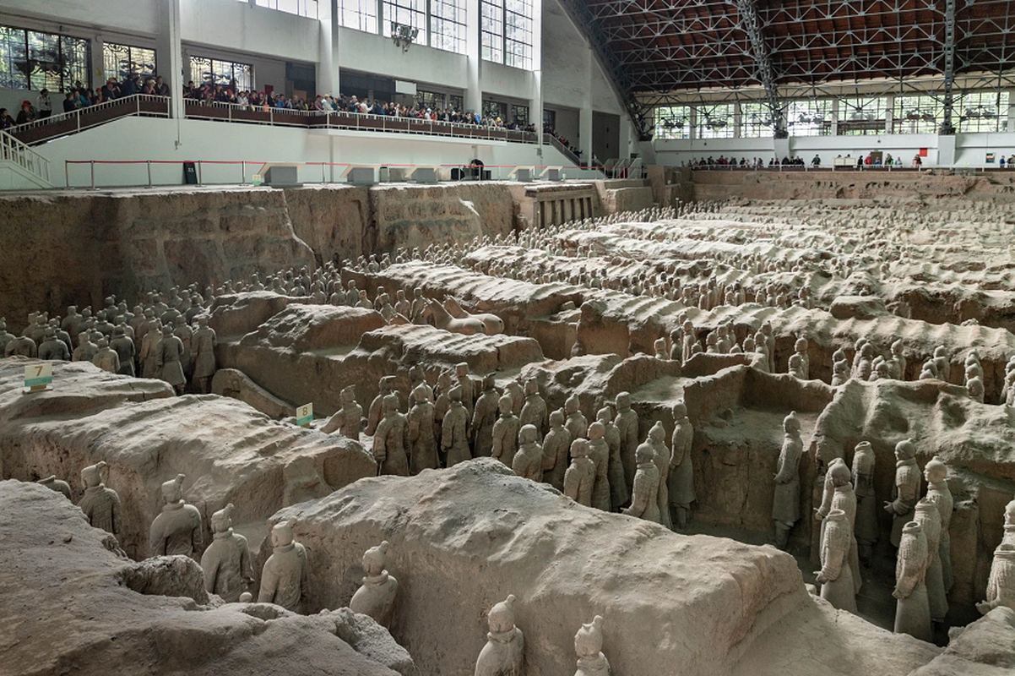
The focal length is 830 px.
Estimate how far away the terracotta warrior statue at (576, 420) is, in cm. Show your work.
Opposite edges: (568, 397), (584, 438)
Physical size ≈ 31.4 cm
Size in the image = √((584 − 568)² + (438 − 397)²) = 44 px
Depth = focal length × physical size / size in the image = 830 × 31.4 / 44 = 592.3 cm
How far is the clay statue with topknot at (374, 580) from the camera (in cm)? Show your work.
Opposite edges: (386, 540), (366, 615)
Physical size ≈ 34.0 cm
Size in the image = √((386 − 366)² + (615 − 540)²) = 78 px
Depth = focal length × physical size / size in the image = 830 × 34.0 / 78 = 361.8 cm
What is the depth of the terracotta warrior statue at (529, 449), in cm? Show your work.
Opposite edges: (529, 423), (526, 478)
Physical size ≈ 36.5 cm
Size in the image = √((529 − 526)² + (478 − 423)²) = 55 px
Depth = focal length × physical size / size in the image = 830 × 36.5 / 55 = 550.8 cm
